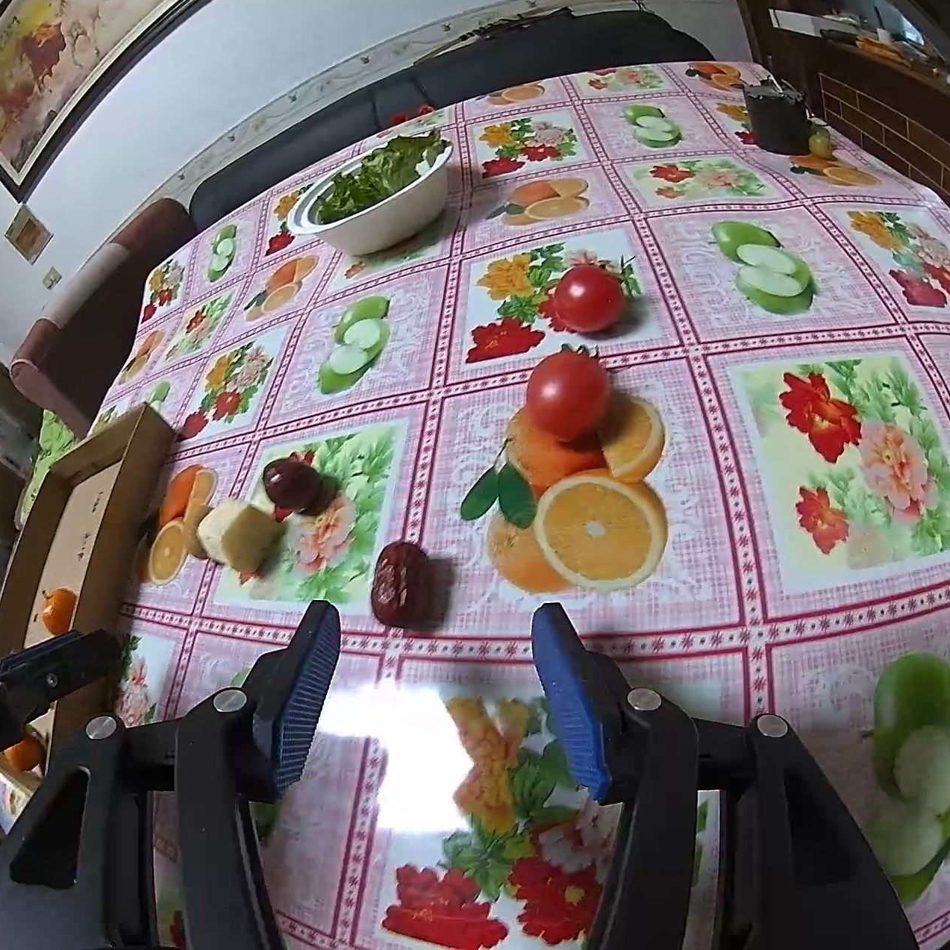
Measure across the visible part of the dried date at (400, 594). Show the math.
Real span: about 2.9 cm
Endpoints: (395, 626), (410, 542)
Span in the image = sqrt((410 - 395)^2 + (626 - 542)^2) = 85 px
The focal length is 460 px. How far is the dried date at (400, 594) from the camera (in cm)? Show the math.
Depth = focal length * real span / span in the image = 460 * 2.9 / 85 = 15.7 cm
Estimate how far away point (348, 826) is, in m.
0.13
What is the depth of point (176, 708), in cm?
18.6
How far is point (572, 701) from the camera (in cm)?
8.3
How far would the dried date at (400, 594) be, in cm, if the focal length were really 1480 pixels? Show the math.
Depth = focal length * real span / span in the image = 1480 * 2.9 / 85 = 50.5 cm
